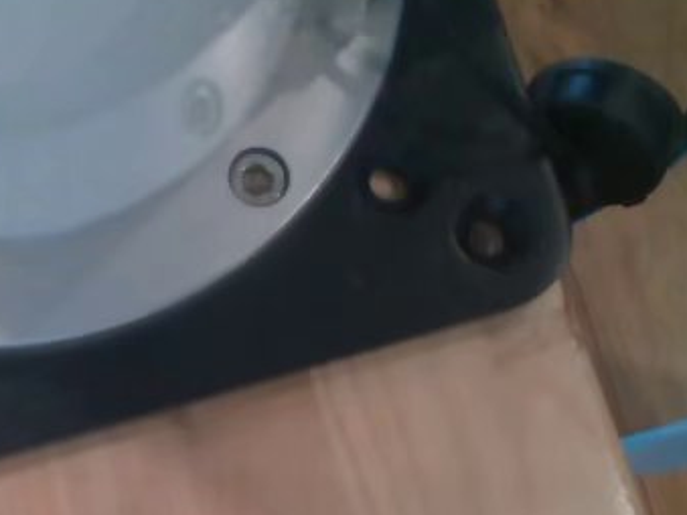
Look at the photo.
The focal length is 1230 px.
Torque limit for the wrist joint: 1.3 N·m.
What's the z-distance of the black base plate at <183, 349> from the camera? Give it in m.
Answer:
~0.171 meters.
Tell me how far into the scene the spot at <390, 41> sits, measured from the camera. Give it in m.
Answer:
~0.172 meters.
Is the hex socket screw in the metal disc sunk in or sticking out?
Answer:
Sunk into its recess.
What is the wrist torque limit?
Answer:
1.3 N·m.
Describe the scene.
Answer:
A shiny silver round metal piece sits in a black base with a rounded corner, which rests on a light wooden surface. A black knob sticks out at the side of the base. Something light blue is partly visible at the right edge, over a browner wooden surface.
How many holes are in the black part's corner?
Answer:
Two holes.
